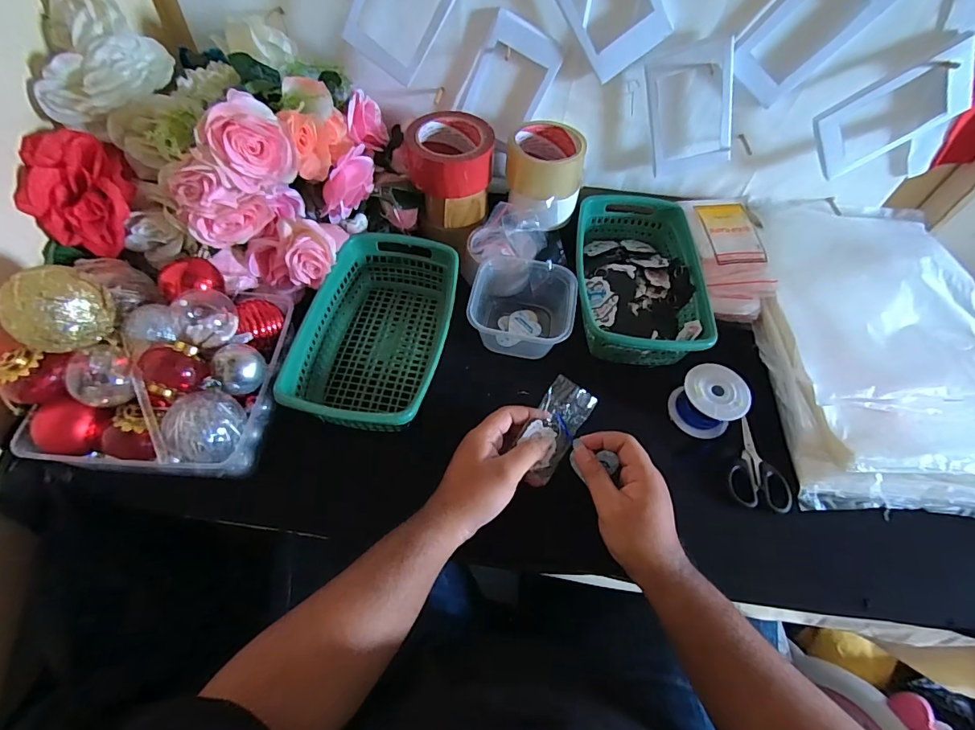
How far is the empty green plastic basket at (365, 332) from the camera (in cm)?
51.7
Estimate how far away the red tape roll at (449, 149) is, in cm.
55.7
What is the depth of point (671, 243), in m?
0.55
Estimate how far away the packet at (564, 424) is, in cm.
44.2
